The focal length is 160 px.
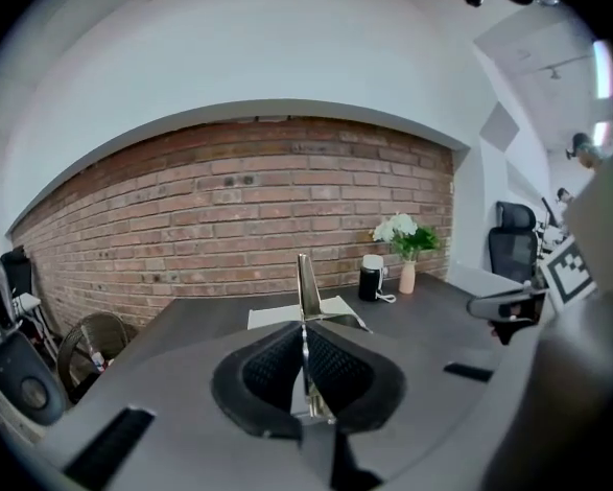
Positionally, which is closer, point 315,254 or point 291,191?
point 291,191

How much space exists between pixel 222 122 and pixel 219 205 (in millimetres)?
318

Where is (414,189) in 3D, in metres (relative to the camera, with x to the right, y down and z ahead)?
(0.502, -0.257, 0.634)

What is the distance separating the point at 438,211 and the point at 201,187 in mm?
1090

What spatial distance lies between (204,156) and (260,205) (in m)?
0.289

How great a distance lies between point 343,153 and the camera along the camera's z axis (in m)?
0.553

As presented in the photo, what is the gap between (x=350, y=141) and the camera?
21.54 inches

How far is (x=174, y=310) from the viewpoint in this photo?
1.487 feet

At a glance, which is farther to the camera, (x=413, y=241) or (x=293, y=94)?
(x=413, y=241)

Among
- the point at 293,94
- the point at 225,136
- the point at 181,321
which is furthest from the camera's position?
the point at 225,136

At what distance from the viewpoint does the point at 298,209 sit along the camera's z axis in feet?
1.863

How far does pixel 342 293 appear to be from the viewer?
0.603 m

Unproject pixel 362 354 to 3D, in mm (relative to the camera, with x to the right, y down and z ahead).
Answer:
(26, 50, 63)

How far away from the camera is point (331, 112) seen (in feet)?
1.439

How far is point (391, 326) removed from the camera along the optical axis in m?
0.392

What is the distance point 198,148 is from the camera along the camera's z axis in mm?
457

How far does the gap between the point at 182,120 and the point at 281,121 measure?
1.162 feet

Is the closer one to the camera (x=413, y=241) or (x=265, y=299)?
(x=413, y=241)

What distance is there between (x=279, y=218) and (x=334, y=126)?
425 mm

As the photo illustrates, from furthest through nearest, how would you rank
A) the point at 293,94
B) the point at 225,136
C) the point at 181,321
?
the point at 225,136, the point at 181,321, the point at 293,94

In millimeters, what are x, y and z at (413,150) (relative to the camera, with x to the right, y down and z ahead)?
(505, -440, 597)

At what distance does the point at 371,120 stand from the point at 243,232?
0.639 meters

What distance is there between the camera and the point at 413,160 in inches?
23.84
